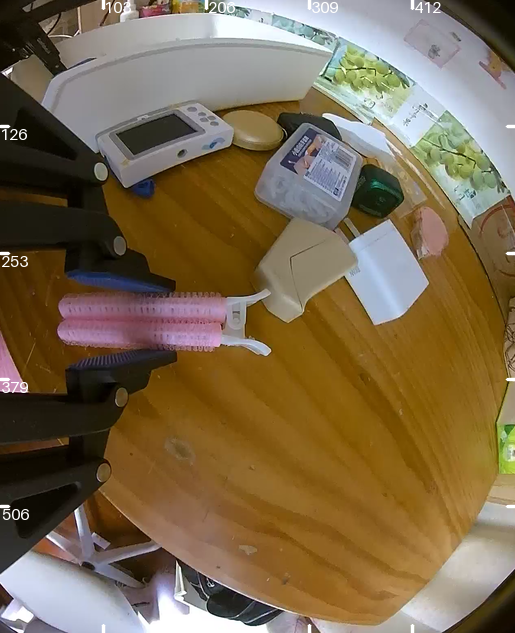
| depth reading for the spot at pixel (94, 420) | 5.6 centimetres |
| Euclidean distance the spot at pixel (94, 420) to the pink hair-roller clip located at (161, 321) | 5.5 centimetres |
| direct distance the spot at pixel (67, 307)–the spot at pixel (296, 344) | 12.3 centimetres |
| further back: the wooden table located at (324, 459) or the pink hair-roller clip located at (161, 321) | the wooden table |
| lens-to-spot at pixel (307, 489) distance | 12.3 centimetres |
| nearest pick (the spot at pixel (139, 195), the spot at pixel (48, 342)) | the spot at pixel (48, 342) |
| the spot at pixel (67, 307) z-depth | 9.5 centimetres |
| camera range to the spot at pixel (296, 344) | 14.1 centimetres |
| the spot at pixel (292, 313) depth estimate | 12.6 centimetres |
